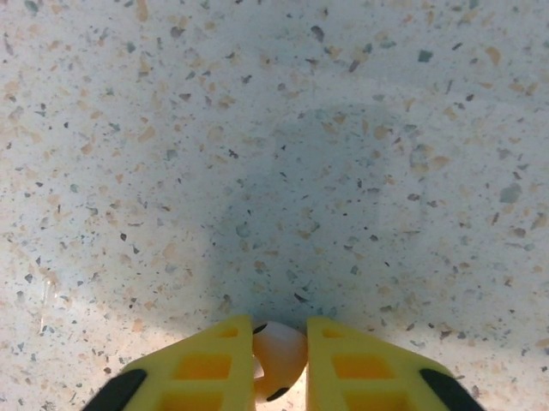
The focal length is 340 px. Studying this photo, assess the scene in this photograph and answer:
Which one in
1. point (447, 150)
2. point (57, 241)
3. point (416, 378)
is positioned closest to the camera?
point (416, 378)

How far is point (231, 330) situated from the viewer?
0.269 feet

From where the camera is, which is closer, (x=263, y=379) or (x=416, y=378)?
(x=416, y=378)

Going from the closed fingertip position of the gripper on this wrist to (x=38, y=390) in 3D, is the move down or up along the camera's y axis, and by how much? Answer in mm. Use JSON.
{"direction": "down", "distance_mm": 26}

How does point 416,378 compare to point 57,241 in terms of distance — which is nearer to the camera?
point 416,378

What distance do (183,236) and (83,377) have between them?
0.061 m

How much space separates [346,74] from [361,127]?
1.3 cm

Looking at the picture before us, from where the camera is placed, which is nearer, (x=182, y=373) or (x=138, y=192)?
(x=182, y=373)

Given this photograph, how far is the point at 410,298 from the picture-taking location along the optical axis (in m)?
0.088

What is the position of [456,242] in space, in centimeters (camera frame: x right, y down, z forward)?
(4.6, 0.9, 8.4)

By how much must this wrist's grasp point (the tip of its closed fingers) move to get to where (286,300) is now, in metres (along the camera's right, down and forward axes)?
(0.001, -0.009, 0.001)

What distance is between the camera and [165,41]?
8.6 cm

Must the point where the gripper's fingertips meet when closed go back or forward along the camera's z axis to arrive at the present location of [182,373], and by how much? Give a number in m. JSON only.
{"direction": "back", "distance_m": 0.023}

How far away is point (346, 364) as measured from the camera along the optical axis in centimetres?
7.2

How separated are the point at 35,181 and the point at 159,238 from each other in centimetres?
4.2

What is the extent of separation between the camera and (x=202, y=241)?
9.4 centimetres

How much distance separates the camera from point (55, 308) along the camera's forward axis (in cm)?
10.5

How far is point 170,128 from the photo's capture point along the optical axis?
90 millimetres

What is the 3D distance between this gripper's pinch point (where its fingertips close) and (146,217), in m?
0.050

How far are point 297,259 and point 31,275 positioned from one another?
0.084 meters

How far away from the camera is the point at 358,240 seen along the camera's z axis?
88mm

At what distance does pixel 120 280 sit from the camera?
0.100 m

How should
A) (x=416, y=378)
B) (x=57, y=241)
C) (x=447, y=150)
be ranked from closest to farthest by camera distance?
(x=416, y=378)
(x=447, y=150)
(x=57, y=241)

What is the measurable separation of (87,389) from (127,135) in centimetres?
8.4

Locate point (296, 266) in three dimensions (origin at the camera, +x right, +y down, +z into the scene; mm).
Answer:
(6, 16, 92)

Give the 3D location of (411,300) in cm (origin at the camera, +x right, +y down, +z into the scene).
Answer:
(3.6, 2.4, 8.9)

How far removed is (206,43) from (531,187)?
87mm
